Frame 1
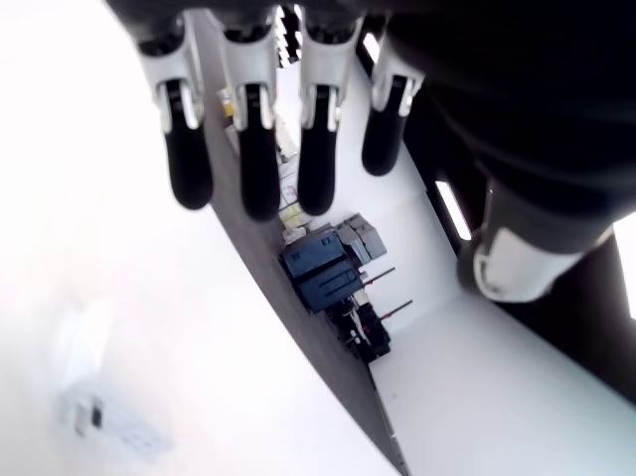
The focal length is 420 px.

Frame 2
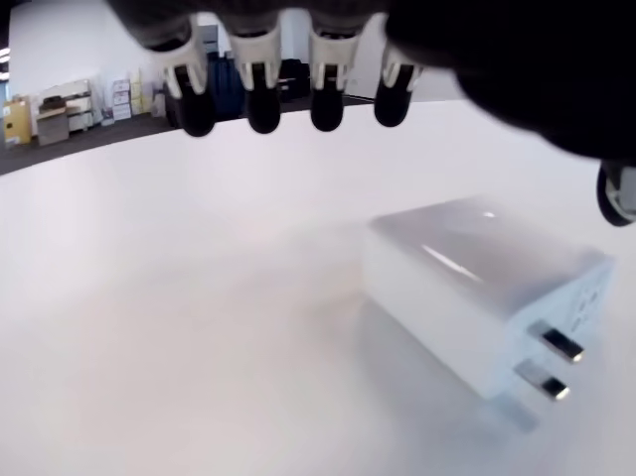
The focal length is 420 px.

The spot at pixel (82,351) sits 11 centimetres from the camera.
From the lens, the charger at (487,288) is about 9 centimetres away.
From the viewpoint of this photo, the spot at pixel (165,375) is 10 centimetres away.
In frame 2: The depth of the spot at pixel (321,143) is 37 centimetres.
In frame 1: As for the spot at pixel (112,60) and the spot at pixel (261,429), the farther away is the spot at pixel (112,60).
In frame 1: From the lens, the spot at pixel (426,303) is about 643 centimetres away.
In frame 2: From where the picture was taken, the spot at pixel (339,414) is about 9 centimetres away.
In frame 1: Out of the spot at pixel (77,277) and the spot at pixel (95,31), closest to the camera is the spot at pixel (77,277).
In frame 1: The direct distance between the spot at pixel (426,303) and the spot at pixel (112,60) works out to 645 centimetres.
